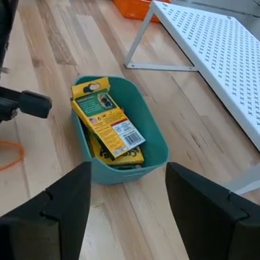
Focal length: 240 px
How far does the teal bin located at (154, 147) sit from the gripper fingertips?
22.7 centimeters.
